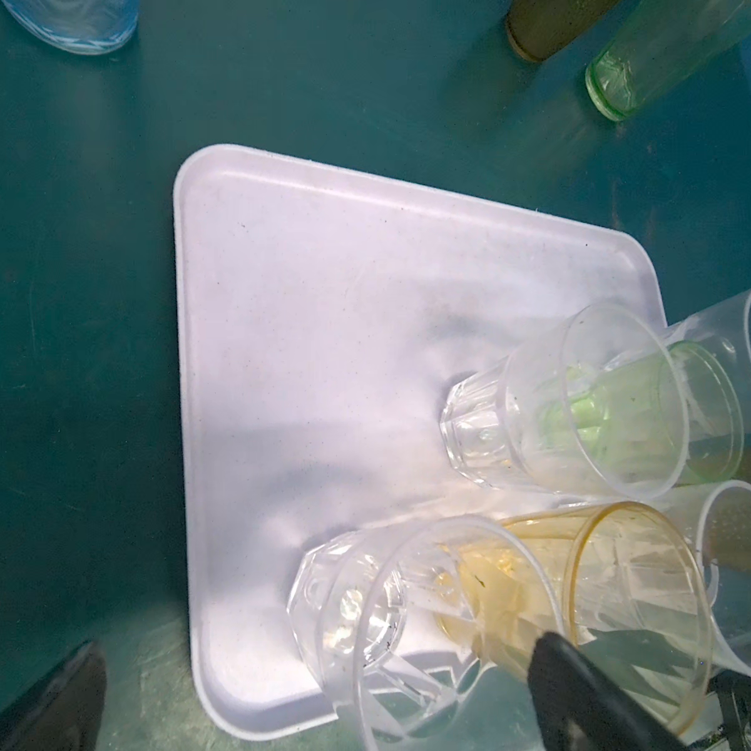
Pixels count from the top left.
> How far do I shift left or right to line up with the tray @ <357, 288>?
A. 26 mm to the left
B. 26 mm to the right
B
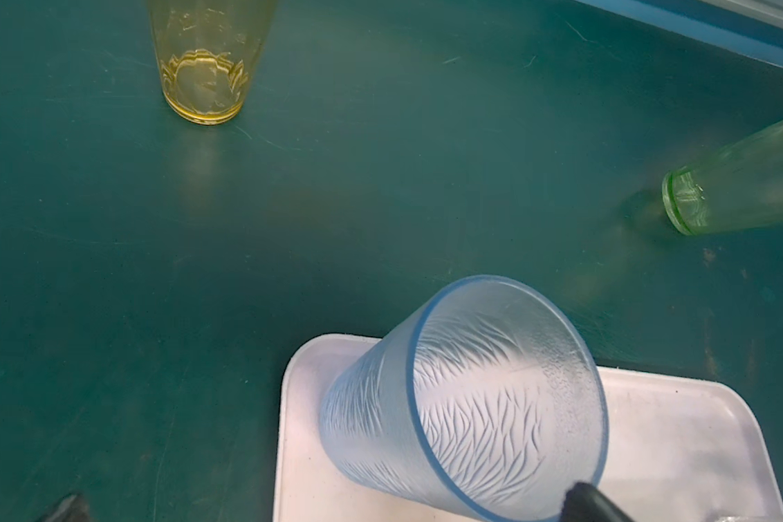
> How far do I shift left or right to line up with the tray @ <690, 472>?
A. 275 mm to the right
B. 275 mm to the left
A
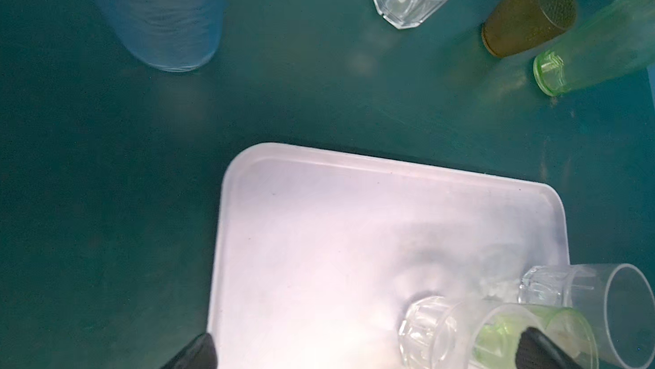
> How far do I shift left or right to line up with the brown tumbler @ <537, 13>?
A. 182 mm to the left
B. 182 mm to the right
B
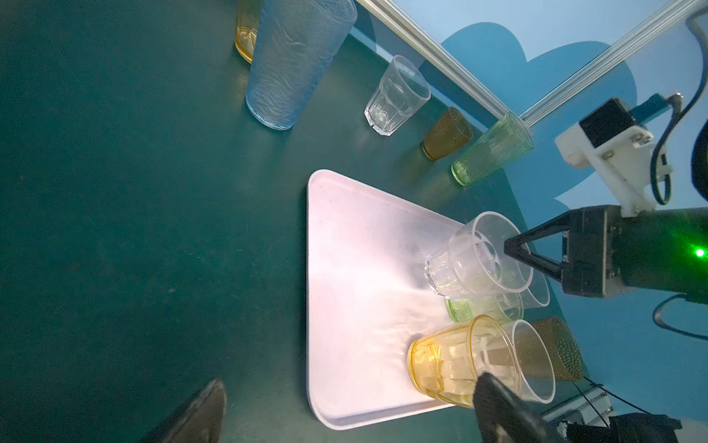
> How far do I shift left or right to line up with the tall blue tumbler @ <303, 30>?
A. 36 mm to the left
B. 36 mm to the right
A
